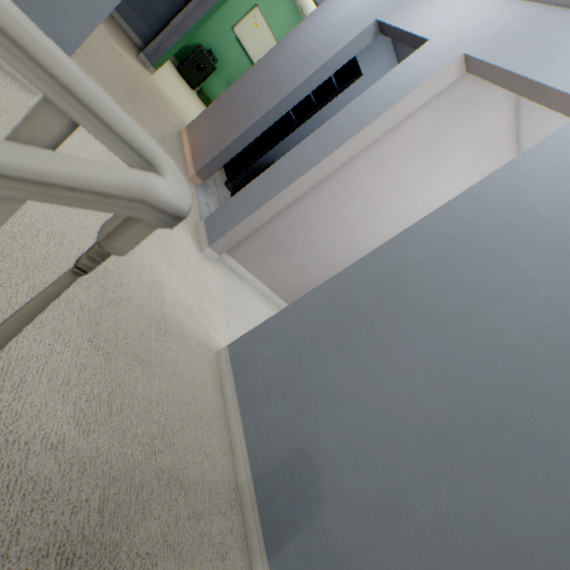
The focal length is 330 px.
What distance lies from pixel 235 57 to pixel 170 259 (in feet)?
21.2

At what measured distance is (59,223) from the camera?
4.66ft

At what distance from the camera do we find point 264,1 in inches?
247

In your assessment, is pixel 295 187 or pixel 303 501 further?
pixel 295 187

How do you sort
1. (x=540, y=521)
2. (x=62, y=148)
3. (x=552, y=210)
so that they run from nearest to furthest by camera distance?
(x=540, y=521)
(x=552, y=210)
(x=62, y=148)

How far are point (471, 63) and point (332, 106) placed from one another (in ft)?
7.55

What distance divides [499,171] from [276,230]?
5.23 feet

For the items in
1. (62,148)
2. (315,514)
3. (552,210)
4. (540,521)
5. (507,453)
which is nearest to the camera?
(540,521)

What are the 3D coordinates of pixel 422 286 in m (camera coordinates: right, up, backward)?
(0.59, -0.01, -1.39)

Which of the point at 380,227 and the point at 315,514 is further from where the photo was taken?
the point at 380,227

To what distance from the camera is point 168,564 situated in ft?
3.15

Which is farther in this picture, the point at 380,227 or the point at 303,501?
the point at 380,227

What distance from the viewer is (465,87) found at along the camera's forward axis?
2.26 meters

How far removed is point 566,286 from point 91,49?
3912 millimetres

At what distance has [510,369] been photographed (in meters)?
1.08

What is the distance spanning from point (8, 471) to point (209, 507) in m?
0.69

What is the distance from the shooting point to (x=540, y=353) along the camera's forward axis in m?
1.05

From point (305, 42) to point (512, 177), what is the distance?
282 centimetres

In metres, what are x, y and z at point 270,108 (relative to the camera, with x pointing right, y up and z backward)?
(-0.13, 1.60, -3.04)

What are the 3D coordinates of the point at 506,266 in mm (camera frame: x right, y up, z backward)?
(854, 70, -1249)

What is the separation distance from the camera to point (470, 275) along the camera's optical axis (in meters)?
1.31

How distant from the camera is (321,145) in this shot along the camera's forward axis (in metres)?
2.32

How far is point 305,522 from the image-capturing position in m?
1.18
